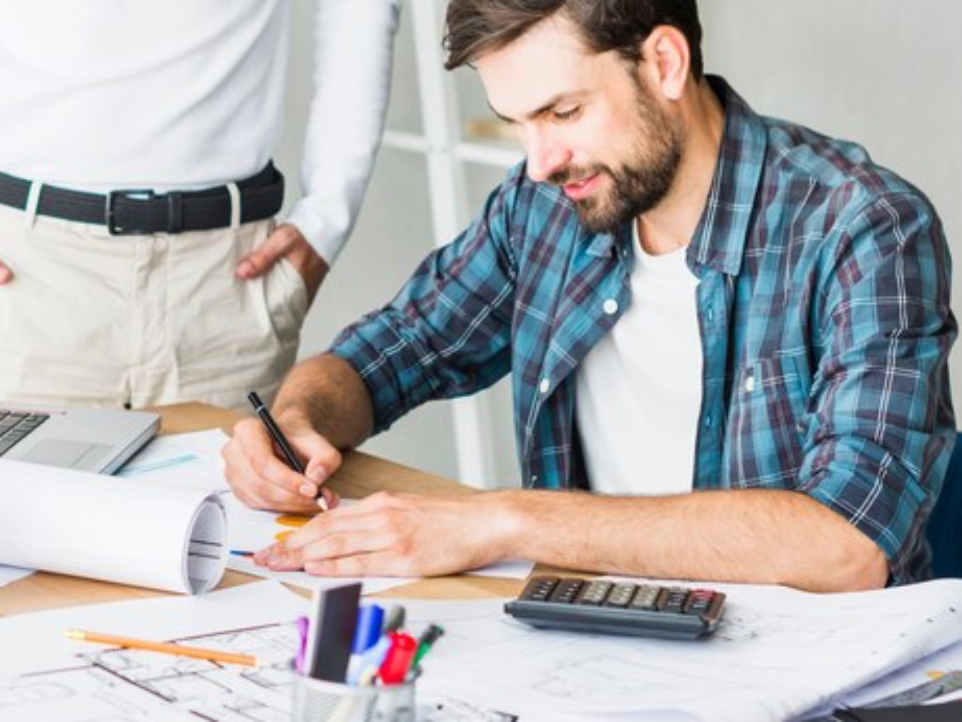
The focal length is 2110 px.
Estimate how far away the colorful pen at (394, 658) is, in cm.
133.3
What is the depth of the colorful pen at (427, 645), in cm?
137.9
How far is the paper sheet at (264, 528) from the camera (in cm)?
199.9
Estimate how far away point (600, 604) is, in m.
1.60
